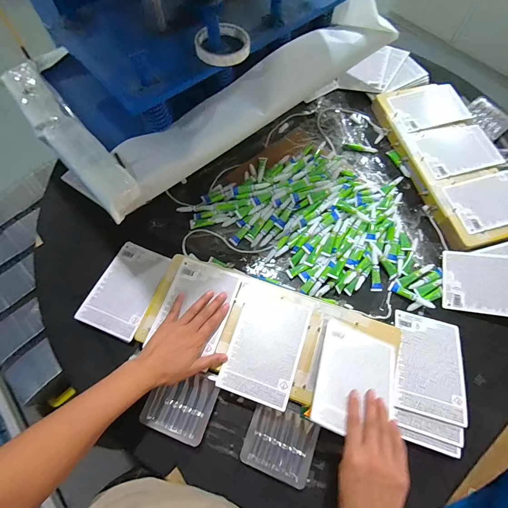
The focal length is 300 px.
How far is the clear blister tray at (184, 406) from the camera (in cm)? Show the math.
Endpoints: (201, 374), (172, 438)
Physical size: about 11.5 cm
Apparent size = sqrt((201 - 172)^2 + (438 - 374)^2) = 70 px
Depth = focal length * physical size / apparent size = 300 * 11.5 / 70 = 49.3 cm
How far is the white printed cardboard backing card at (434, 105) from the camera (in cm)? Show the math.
Endpoints: (391, 119), (464, 103)
Physical size: about 17.9 cm
Apparent size = sqrt((464 - 391)^2 + (119 - 103)^2) = 75 px
Depth = focal length * physical size / apparent size = 300 * 17.9 / 75 = 71.6 cm
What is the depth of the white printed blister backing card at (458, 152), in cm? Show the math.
Endpoints: (419, 160), (491, 142)
Physical size: about 16.8 cm
Apparent size = sqrt((491 - 419)^2 + (160 - 142)^2) = 74 px
Depth = focal length * physical size / apparent size = 300 * 16.8 / 74 = 68.1 cm
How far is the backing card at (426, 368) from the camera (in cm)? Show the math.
Endpoints: (396, 310), (466, 427)
Physical size: about 23.5 cm
Apparent size = sqrt((466 - 396)^2 + (427 - 310)^2) = 136 px
Depth = focal length * physical size / apparent size = 300 * 23.5 / 136 = 51.8 cm
